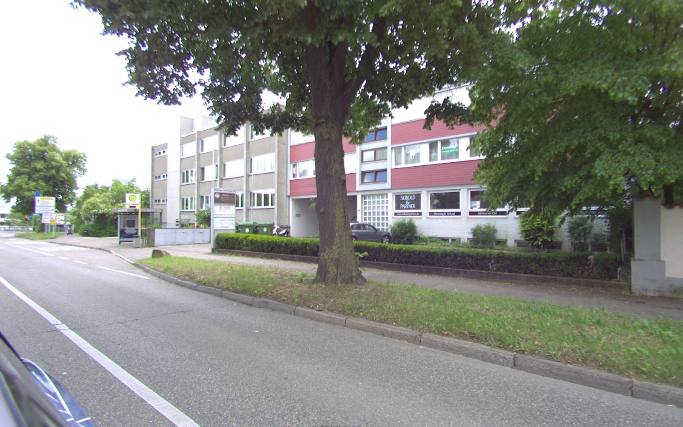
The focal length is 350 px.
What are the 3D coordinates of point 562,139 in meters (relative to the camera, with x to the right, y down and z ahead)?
(4.73, -1.49, 7.43)

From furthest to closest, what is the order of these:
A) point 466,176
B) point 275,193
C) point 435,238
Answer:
point 275,193 → point 435,238 → point 466,176

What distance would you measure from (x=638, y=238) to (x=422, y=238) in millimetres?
15538

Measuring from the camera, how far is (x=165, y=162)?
47.6 metres

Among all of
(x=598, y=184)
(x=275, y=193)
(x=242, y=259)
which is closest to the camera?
(x=598, y=184)

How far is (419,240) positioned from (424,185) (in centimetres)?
354

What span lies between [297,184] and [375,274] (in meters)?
21.9

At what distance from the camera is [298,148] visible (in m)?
31.4

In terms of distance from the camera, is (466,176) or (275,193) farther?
(275,193)

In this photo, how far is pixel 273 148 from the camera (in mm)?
32520

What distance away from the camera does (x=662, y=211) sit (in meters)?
6.78

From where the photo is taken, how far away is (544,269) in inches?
331

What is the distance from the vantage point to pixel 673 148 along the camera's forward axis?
19.9ft

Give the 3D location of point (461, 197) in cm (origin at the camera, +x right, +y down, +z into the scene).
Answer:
(888, -103, 2517)

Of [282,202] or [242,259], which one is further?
[282,202]

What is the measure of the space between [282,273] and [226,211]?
9042mm

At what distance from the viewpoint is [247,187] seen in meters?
34.8

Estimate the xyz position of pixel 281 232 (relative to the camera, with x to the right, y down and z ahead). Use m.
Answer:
(-4.70, 1.66, 30.56)

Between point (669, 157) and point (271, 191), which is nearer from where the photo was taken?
point (669, 157)

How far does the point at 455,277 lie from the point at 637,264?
380 centimetres

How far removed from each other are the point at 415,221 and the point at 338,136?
57.7 feet

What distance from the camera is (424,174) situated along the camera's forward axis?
23.3 metres

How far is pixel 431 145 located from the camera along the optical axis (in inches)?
927
